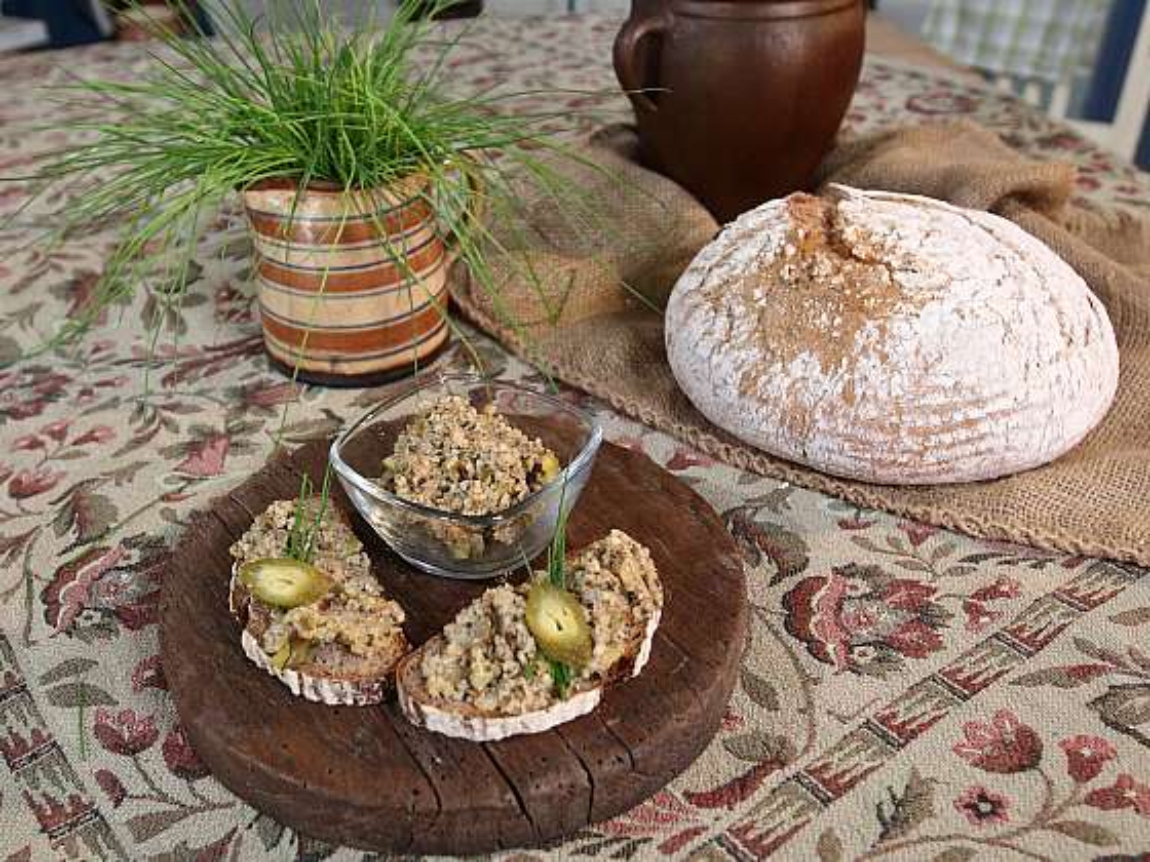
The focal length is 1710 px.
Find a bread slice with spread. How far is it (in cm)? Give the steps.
Pixel: (537, 647)
Opposite edges: (407, 717), (658, 579)
Span in the image = √((658 - 407)² + (717 - 579)²) = 286 px
Actual span ≈ 11.2 cm
Distance from the camera = focal length · actual span / span in the image = 1710 · 11.2 / 286 = 67.0 cm
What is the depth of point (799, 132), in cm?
102.2
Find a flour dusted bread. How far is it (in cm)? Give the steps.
Pixel: (892, 339)
Opposite edges: (670, 310), (1114, 372)
Span in the image = √((1114 - 670)² + (372 - 310)²) = 448 px
Actual span ≈ 21.8 cm
Distance from the camera = focal length · actual span / span in the image = 1710 · 21.8 / 448 = 83.2 cm
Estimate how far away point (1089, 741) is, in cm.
70.1
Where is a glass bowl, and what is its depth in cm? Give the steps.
Pixel: (467, 530)
Opposite edges: (343, 489), (590, 466)
Span in the image = √((590 - 343)² + (489 - 466)²) = 248 px
Actual span ≈ 10.7 cm
Distance from the camera = focal length · actual span / span in the image = 1710 · 10.7 / 248 = 73.8 cm
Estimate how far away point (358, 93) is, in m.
0.85
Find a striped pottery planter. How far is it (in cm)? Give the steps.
Pixel: (348, 280)
Opposite edges: (272, 181), (413, 368)
Span in the image = √((413 - 272)² + (368 - 181)²) = 234 px
Actual span ≈ 12.3 cm
Distance from the camera = focal length · actual span / span in the image = 1710 · 12.3 / 234 = 89.9 cm
